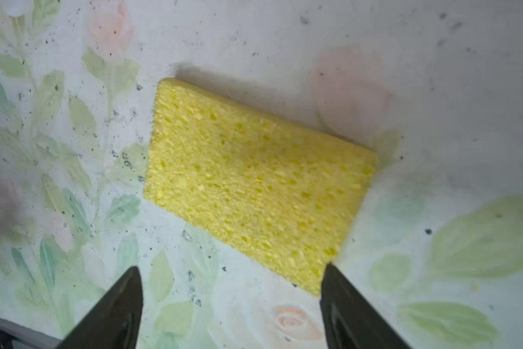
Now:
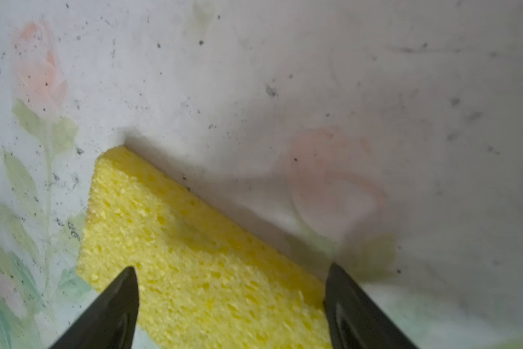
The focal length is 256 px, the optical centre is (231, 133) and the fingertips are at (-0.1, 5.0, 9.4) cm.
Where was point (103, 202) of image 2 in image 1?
[165, 119]
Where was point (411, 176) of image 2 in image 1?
[411, 78]
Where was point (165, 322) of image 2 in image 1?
[224, 213]
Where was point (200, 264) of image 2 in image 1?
[248, 145]
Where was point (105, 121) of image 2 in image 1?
[164, 58]
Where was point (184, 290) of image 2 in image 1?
[237, 175]
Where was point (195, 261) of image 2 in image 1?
[244, 144]
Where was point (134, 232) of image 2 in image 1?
[192, 137]
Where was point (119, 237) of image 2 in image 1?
[179, 146]
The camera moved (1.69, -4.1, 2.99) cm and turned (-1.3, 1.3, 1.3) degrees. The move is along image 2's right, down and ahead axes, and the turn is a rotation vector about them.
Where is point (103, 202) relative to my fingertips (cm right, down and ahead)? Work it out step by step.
In image 1: (165, 119)
Lens distortion: small
With the camera's turn undone = (165, 119) rotated by (1.3, -1.3, -1.3) degrees = (158, 115)
Disparity in y = 115 - 202 = -87 px
Pixels from centre = 115 - 133 = -18 px
Depth = (focal length · move down - pixels from centre · move ahead) / disparity = (256 · (-4.1) - (-18) · 2.99) / (-87) = (-1049.6 - (-53.82)) / (-87) = -995.78 / (-87) = 11.4 cm
Right of the camera ≈ -5.7 cm
Down from the camera ≈ 2.8 cm
Offset = (right, down, depth) - fingertips = (-5.7, 2.8, 11.4) - (-0.1, 5.0, 9.4) = (-5.6, -2.2, 2.0) cm
Between the fingers? no
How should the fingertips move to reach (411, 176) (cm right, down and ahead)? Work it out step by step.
In image 1: (411, 78)
Lens distortion: small
With the camera's turn undone = (411, 78) rotated by (1.3, -1.3, -1.3) degrees = (402, 69)
Disparity in y = 69 - 176 = -107 px
Pixels from centre = 69 - 133 = -64 px
Depth = (focal length · move down - pixels from centre · move ahead) / disparity = (256 · (-4.1) - (-64) · 2.99) / (-107) = (-1049.6 - (-191.36)) / (-107) = -858.24 / (-107) = 8.0 cm
Right of the camera = (x - centre x) · depth / focal length = (411 - 231) · 8.0 / 256 = 5.6 cm
Down from the camera = (y - centre y) · depth / focal length = (176 - 133) · 8.0 / 256 = 1.3 cm
Offset = (right, down, depth) - fingertips = (5.6, 1.3, 8.0) - (-0.1, 5.0, 9.4) = (5.7, -3.7, -1.4) cm
Between the fingers? no
